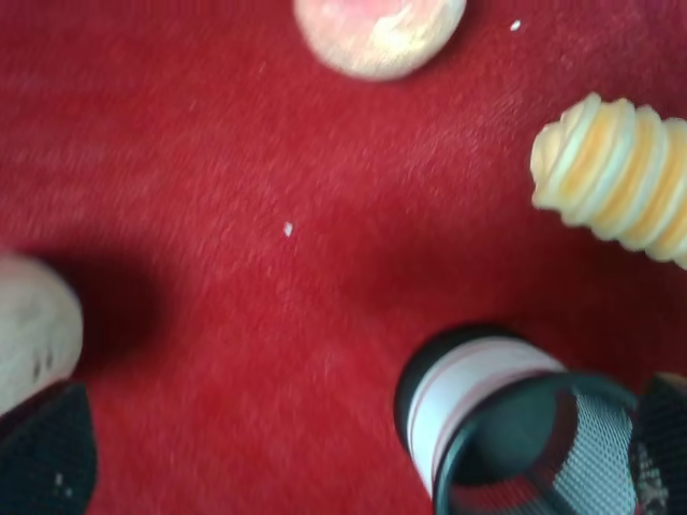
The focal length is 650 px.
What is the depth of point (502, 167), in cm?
31.6
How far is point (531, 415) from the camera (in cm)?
32.2
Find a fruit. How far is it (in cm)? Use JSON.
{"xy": [381, 32], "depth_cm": 24.7}
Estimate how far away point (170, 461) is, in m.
0.314
